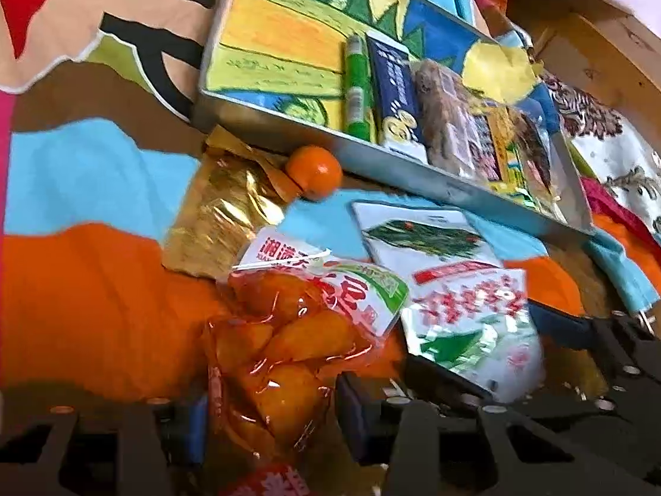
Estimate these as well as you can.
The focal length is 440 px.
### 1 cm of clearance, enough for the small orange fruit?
no

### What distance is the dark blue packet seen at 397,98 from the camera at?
32.2 cm

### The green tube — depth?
30.0 cm

